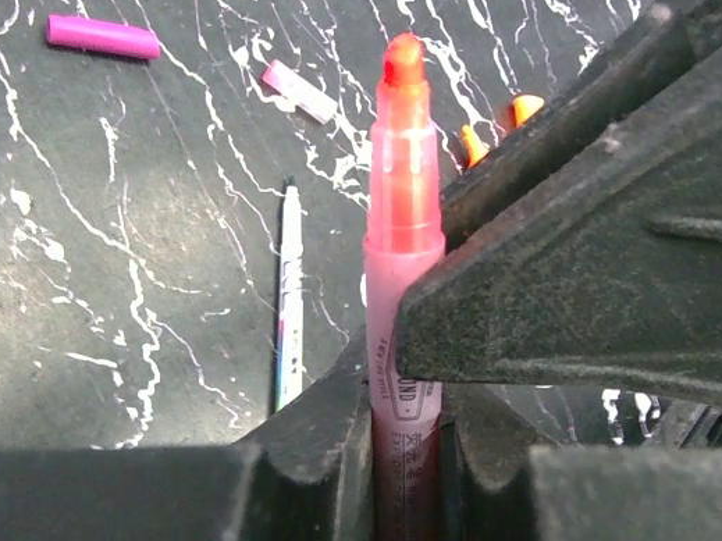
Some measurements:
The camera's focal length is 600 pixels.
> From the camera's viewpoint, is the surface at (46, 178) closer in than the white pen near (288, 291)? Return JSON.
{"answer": true}
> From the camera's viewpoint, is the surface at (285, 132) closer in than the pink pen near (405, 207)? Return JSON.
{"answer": false}
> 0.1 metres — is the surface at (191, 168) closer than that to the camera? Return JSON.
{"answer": false}
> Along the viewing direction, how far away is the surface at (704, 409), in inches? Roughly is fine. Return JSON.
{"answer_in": 20}
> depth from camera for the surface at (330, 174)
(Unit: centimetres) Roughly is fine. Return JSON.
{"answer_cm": 32}
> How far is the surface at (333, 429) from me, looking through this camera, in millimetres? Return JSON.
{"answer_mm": 86}
